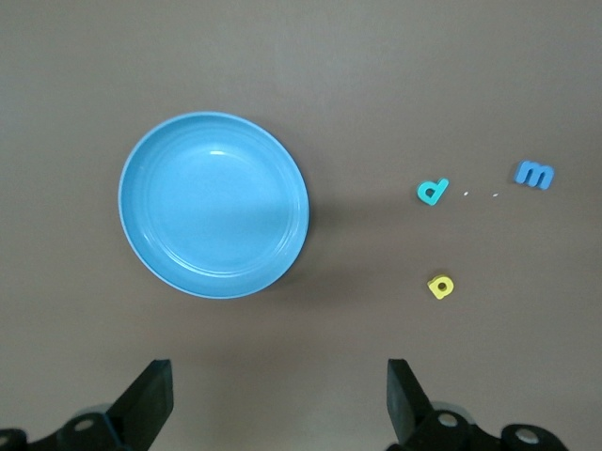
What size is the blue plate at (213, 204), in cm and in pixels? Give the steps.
Actual size ≈ 19.7 cm
Edge pixels: (144, 136), (282, 274)
Apparent size = √((282 − 144)² + (274 − 136)²) = 195 px
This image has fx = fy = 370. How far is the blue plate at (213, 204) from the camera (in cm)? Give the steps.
Distance from the camera = focal length × actual size / apparent size = 370 × 19.7 / 195 = 37.4 cm
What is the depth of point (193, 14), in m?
0.350
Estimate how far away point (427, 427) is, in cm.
10.2
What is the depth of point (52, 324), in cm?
44.0
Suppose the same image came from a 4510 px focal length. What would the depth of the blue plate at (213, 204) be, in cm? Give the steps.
Distance from the camera = focal length × actual size / apparent size = 4510 × 19.7 / 195 = 455.6 cm
